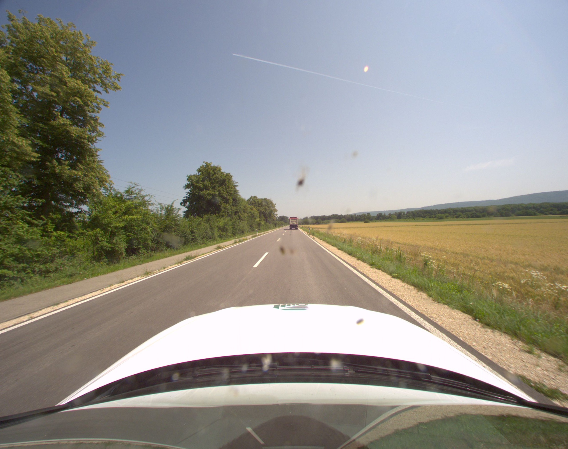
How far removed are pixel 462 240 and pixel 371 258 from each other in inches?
445

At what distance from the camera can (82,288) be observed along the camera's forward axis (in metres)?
6.96

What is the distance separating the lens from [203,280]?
6.17 metres

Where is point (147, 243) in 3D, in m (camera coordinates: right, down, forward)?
(-9.34, 1.34, 14.12)

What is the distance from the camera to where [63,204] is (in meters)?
13.5

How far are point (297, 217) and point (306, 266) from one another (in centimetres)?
6244

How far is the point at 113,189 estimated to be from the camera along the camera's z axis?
49.0 feet

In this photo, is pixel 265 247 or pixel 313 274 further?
pixel 265 247

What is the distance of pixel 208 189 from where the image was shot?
109 feet

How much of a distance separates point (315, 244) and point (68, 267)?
13.3 meters

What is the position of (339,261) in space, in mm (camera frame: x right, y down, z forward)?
(2094, 1540, 8603)

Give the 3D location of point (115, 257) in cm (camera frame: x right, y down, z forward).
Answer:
(-913, 181, 1124)

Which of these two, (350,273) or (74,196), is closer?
(350,273)

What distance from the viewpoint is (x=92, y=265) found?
9912 mm

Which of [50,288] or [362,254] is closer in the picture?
[50,288]

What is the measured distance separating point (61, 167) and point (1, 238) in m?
3.79

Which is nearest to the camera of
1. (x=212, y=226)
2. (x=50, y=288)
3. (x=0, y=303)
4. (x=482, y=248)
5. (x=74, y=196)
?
(x=0, y=303)

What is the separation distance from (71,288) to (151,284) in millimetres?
3283

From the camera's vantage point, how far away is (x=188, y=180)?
33.2 metres

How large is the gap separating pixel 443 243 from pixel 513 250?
12.6 ft

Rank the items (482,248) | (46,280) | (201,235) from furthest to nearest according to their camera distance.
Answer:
(201,235) > (482,248) > (46,280)

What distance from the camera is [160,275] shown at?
23.8ft

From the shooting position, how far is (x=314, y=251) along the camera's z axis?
11951mm
